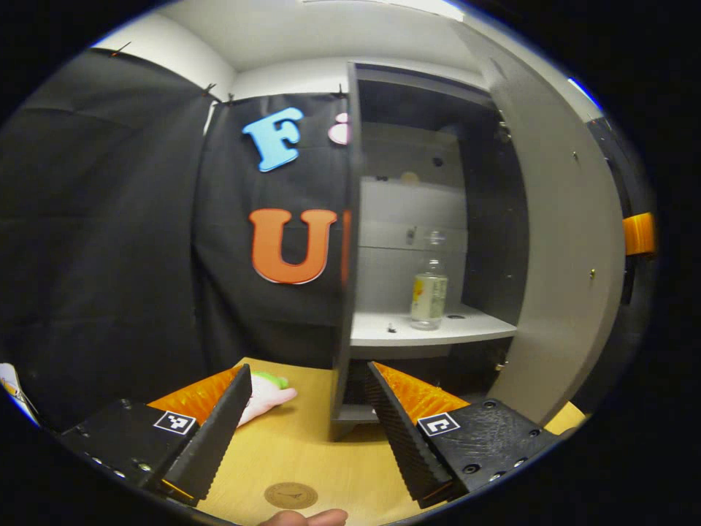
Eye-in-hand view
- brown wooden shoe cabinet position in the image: Brown wooden shoe cabinet not found.
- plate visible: False.
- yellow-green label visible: True.
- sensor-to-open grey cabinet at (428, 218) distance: 588 mm.
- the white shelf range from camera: 377 mm.
